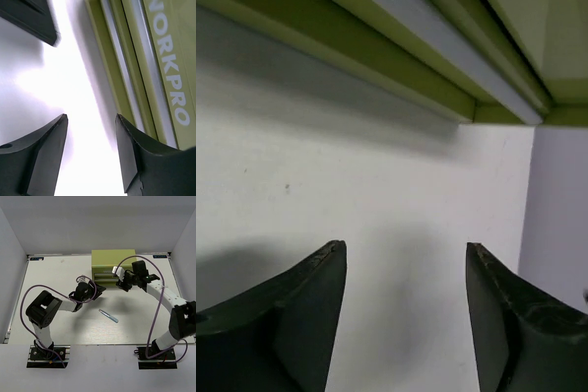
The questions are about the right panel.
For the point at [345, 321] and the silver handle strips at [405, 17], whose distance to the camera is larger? The point at [345, 321].
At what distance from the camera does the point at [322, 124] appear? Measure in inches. 7.8 in.
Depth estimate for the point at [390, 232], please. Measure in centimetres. 26.8 cm.
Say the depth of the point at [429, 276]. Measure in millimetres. 333 mm.
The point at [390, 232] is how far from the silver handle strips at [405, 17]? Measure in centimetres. 16.3 cm.
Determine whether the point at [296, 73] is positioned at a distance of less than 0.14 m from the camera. No.
